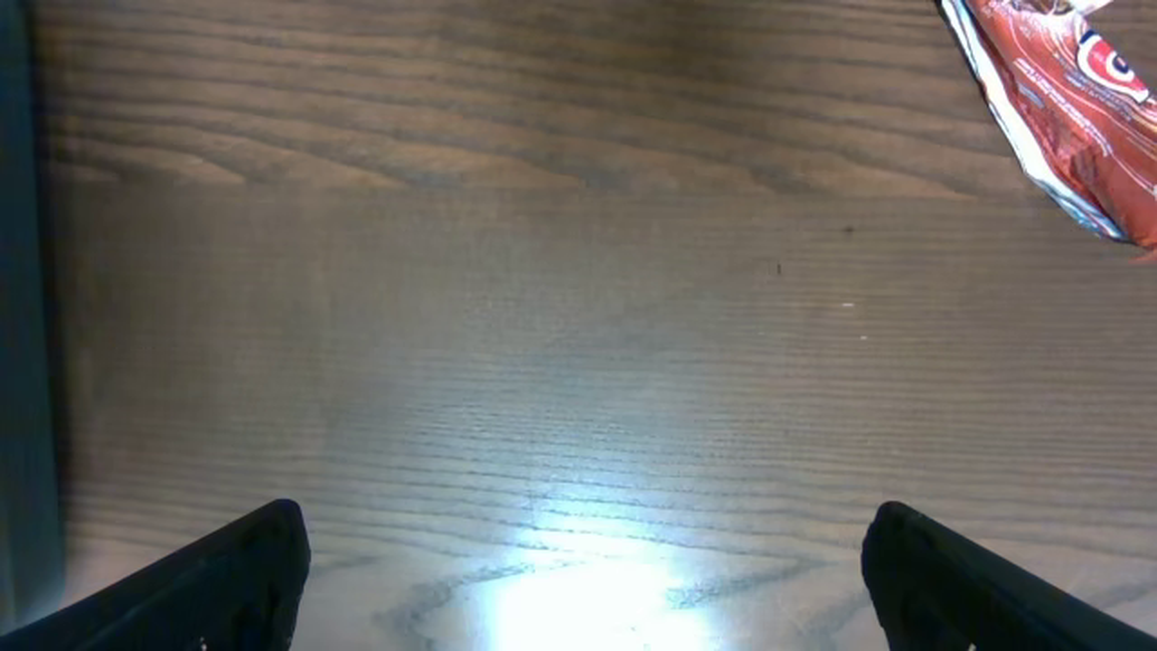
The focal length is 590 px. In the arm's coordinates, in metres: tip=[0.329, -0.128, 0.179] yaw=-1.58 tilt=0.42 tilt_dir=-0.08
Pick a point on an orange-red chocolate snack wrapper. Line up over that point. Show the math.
Orange-red chocolate snack wrapper: pixel (1067, 93)
Spot straight below the gripper: (568, 383)
Offset right in the picture ≈ 0.231 m
Offset up in the picture ≈ 0.138 m
Picture right, in the arm's axes = (cos(yaw), sin(yaw)) = (cos(-1.58), sin(-1.58)) = (-0.009, -1.000)
Picture up, in the arm's axes = (-sin(yaw), cos(yaw)) = (1.000, -0.009)
Move = offset right × picture right + offset up × picture up = 0.231 × (-0.009, -1.000) + 0.138 × (1.000, -0.009) = (0.136, -0.232) m
Goal = tip + move = (0.329, -0.128) + (0.136, -0.232) = (0.465, -0.360) m
Distance to move = √(0.136² + (-0.232)²) = 0.269 m
Lined up already (within 0.02 m)? 0.269 ≥ 0.02, so no
